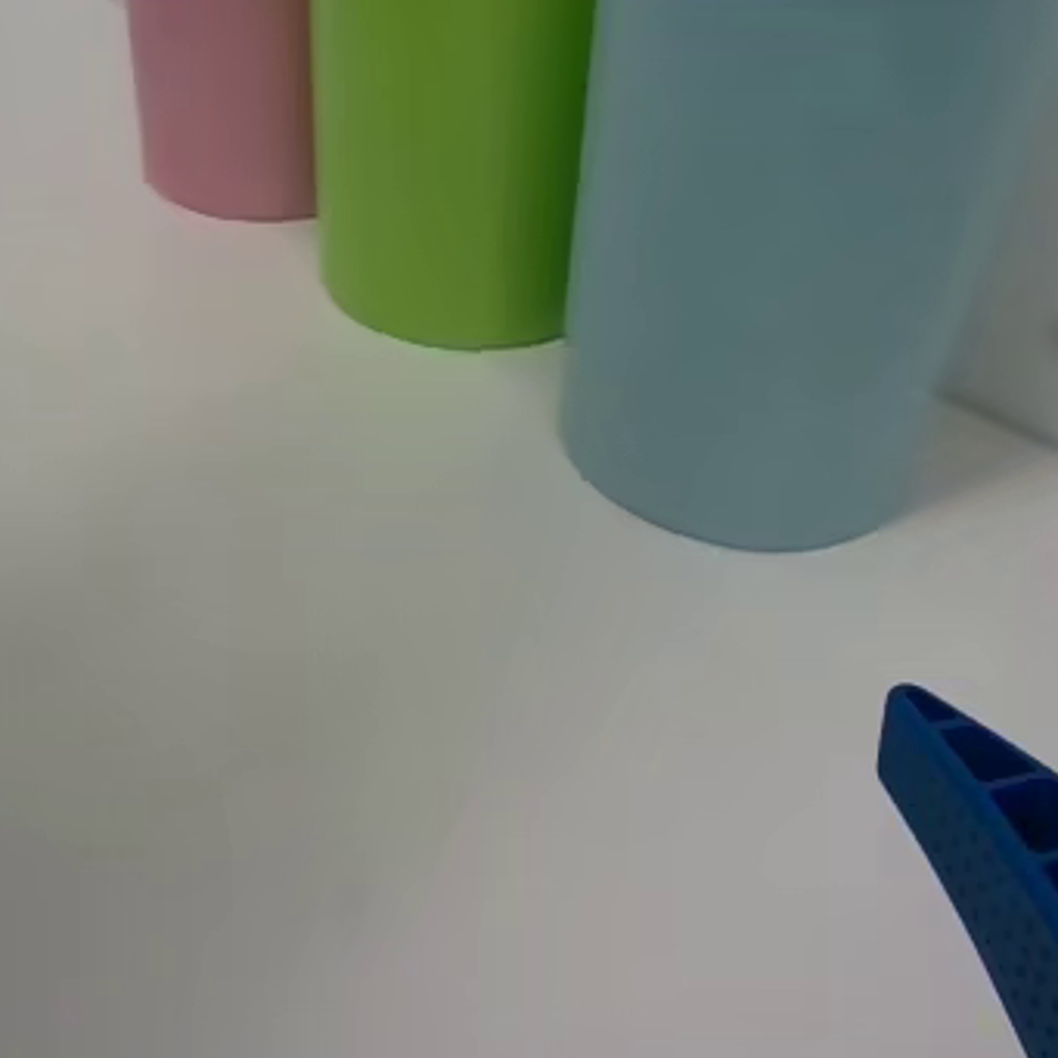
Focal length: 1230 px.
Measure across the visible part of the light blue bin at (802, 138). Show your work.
Physical span ≈ 14.1 cm
Opposite edges: (582, 184), (996, 216)
Apparent span = √((996 − 582)² + (216 − 184)²) = 415 px
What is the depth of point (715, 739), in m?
0.393
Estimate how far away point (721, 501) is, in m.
0.460
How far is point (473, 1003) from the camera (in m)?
0.317
